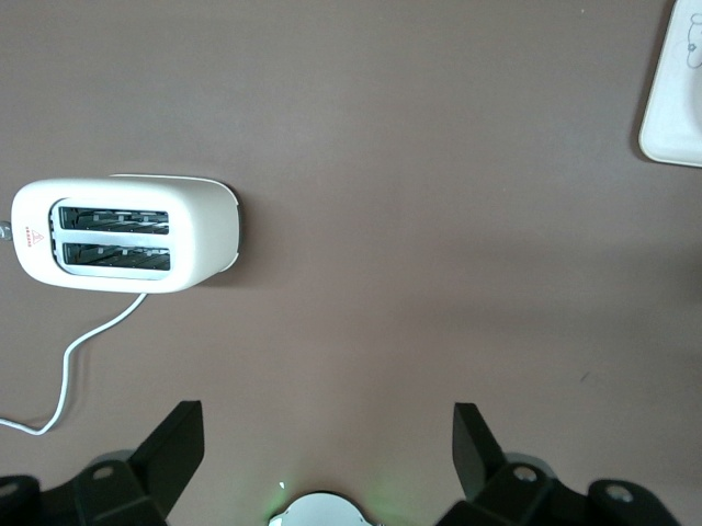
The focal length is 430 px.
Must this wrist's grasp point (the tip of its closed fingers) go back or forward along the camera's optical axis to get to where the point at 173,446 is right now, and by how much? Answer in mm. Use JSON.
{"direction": "back", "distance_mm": 37}

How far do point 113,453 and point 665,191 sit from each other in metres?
0.956

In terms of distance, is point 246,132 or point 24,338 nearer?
point 246,132

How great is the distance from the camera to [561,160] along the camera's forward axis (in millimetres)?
588

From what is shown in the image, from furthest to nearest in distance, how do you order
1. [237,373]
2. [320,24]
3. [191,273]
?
[237,373]
[320,24]
[191,273]

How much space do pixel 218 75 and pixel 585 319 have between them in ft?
2.091

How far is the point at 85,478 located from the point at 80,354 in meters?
0.701

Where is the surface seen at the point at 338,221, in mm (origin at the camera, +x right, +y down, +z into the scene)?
(-23, -67, 621)

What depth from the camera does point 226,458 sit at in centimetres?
71.0

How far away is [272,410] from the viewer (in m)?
0.688

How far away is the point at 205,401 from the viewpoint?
69.1cm

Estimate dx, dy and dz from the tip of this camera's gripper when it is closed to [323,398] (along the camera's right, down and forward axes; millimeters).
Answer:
(-40, 147, 514)

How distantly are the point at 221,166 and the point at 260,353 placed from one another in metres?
0.291

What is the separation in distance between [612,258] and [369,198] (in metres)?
0.363

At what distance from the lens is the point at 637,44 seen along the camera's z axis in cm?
55.4

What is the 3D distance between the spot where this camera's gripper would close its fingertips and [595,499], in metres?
0.095

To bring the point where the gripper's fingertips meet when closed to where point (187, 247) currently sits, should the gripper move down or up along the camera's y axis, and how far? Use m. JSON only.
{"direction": "up", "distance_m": 0.086}

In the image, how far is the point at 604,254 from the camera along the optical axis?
610 mm

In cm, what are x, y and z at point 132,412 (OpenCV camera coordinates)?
(-37.0, 24.2, 70.3)

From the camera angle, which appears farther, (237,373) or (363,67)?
(237,373)

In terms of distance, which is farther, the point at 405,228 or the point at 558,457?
the point at 558,457

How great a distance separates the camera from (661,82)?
55.8cm

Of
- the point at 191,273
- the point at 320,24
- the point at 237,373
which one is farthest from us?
the point at 237,373

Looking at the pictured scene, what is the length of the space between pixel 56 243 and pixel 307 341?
13.88 inches

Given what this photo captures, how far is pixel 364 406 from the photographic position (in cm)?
67.8

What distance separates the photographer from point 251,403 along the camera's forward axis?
0.688m

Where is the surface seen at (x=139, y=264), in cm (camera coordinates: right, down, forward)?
(-26.5, -0.4, 52.2)
